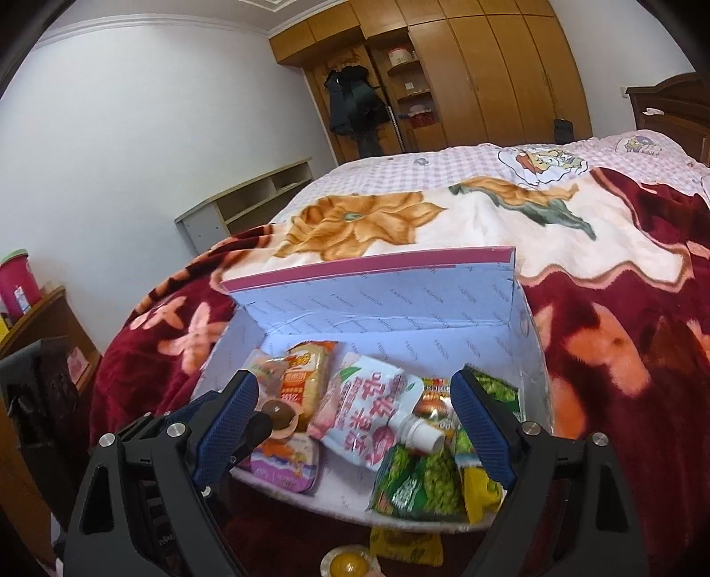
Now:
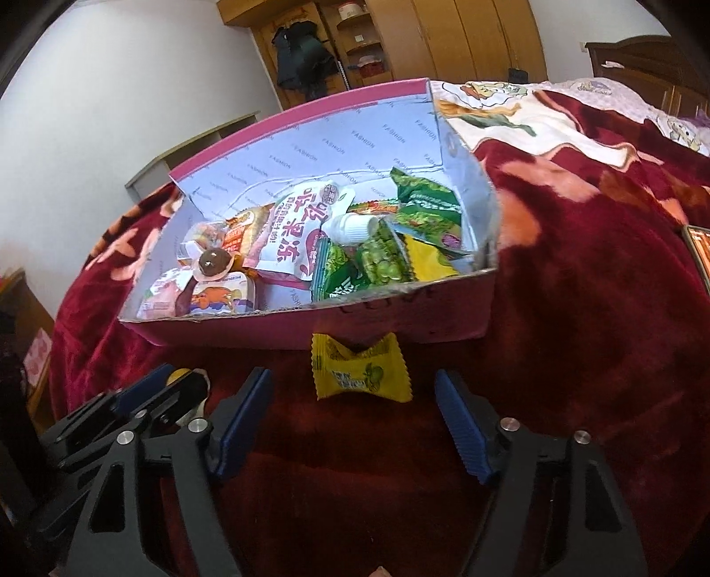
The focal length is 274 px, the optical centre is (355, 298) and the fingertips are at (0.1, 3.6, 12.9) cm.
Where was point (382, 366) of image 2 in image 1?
[425, 548]
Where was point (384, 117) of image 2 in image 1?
[459, 279]
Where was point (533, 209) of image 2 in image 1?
[587, 403]
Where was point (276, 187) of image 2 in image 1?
[337, 319]
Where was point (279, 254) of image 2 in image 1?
[346, 444]
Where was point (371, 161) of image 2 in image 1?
[438, 313]
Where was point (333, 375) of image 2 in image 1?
[386, 550]
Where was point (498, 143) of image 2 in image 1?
[562, 280]
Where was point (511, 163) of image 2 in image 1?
[576, 336]
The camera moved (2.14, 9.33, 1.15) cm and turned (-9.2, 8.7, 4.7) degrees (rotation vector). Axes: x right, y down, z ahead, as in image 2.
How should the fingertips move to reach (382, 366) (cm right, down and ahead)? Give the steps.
In image 1: (425, 548)
Lens distortion: too large to triangulate
Depth: about 11.8 cm
Right of the camera = (x - centre x) * depth / focal length = (382 - 355) * 11.8 / 274 = 1.2 cm
Down from the camera = (y - centre y) * depth / focal length = (366 - 298) * 11.8 / 274 = 2.9 cm
From the fingertips = (right, down, depth) - fingertips = (1.2, 2.9, 11.8) - (0.1, 3.6, 12.9) = (1.1, -0.7, -1.1) cm
Between the fingers? yes
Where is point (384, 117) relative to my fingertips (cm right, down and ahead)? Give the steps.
In image 1: (459, 279)
Lens distortion: too large to triangulate
Depth: about 18.0 cm
Right of the camera: about 2.2 cm
Down from the camera: about -14.2 cm
From the fingertips = (right, down, depth) - fingertips = (2.2, -14.2, 18.0) - (0.1, 3.6, 12.9) = (2.1, -17.8, 5.1) cm
Between the fingers? no
